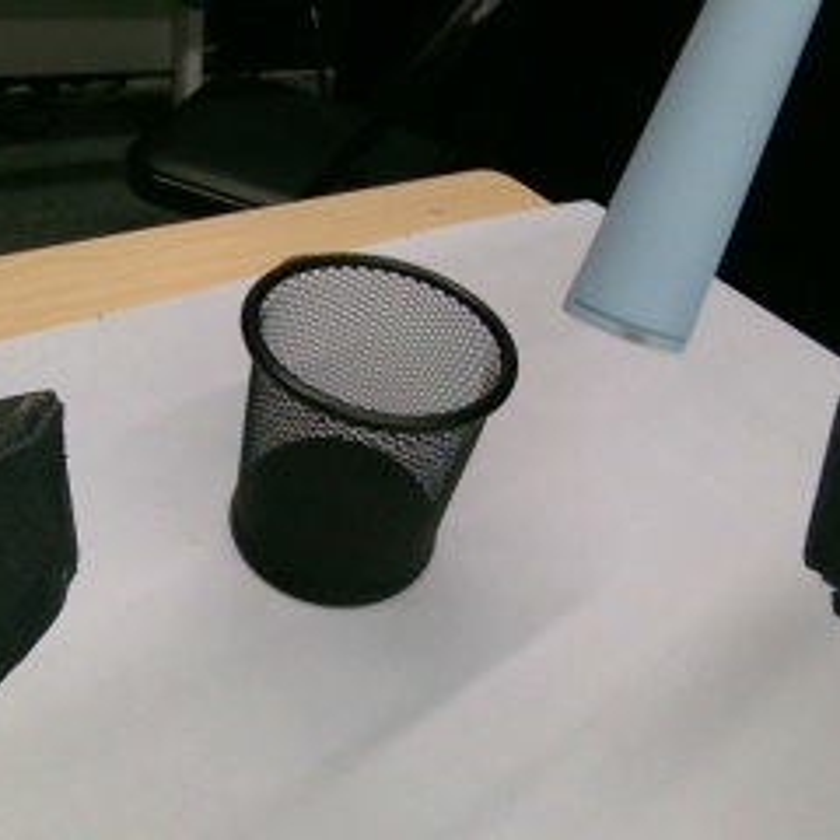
Input: Is the cup more than 4 cm wide, edge to edge?
(A) No
(B) Yes
Output: (B)
Input: How far away does the dark chair sit from the point where this was shot?
(A) 73.4 cm
(B) 104.1 cm
(C) 209.5 cm
(D) 147.7 cm
Output: (B)
Input: What's the distance from my viewpoint to the cup?
(A) 42.3 cm
(B) 21.6 cm
Output: (B)
Input: How long is the cup physically?
(A) 3.4 cm
(B) 6.5 cm
(C) 24.3 cm
(D) 12.6 cm
Output: (D)
